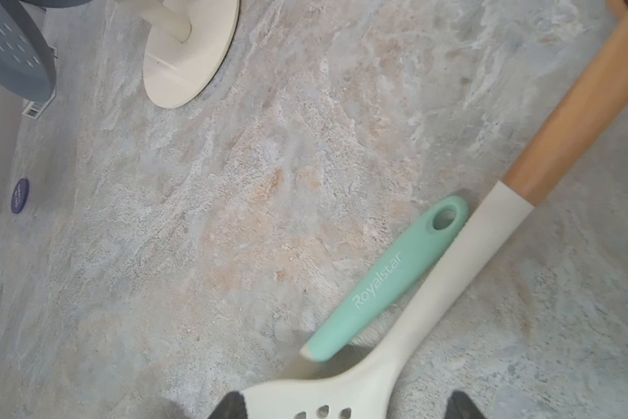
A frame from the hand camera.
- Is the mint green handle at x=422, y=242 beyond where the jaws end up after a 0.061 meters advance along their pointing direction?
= Yes
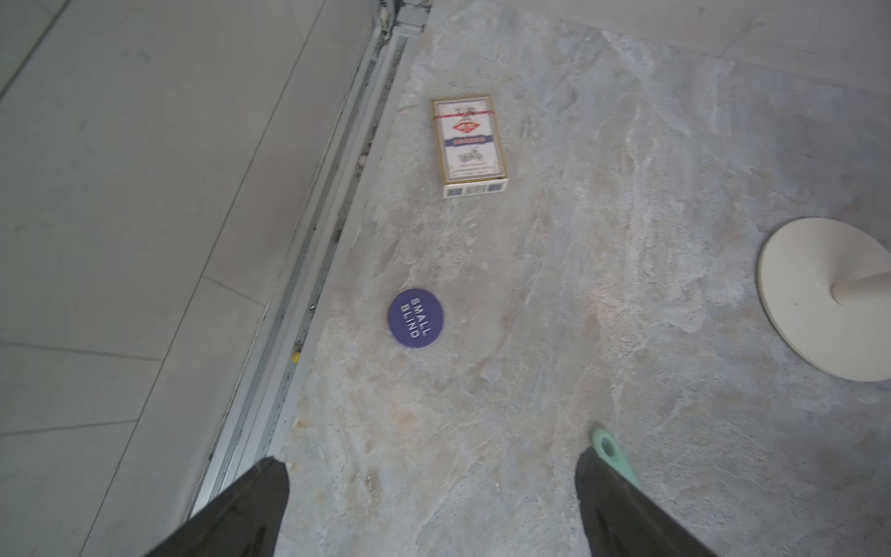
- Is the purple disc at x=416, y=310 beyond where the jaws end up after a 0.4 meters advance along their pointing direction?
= No
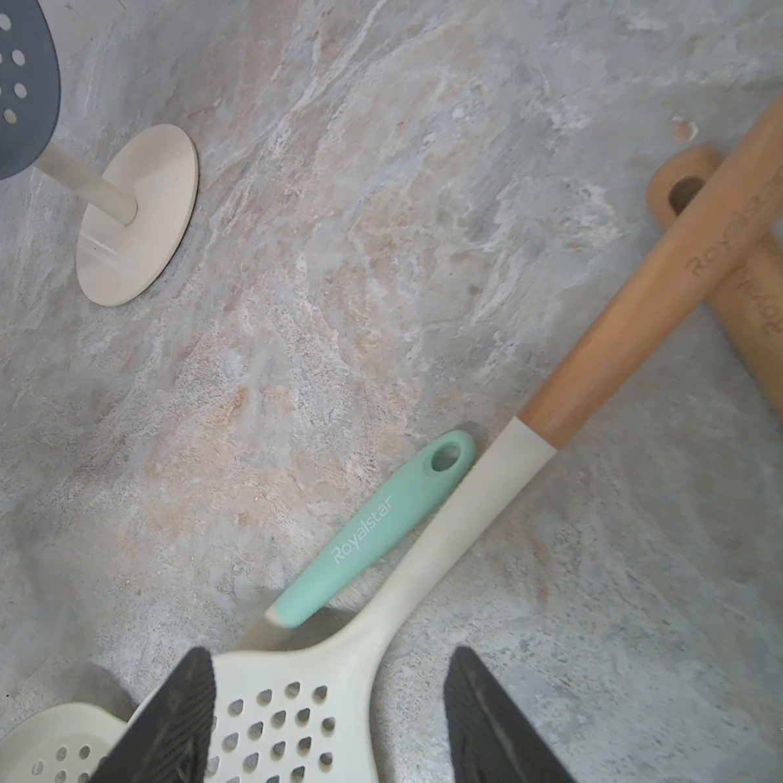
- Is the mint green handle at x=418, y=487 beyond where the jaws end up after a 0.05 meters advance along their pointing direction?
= Yes
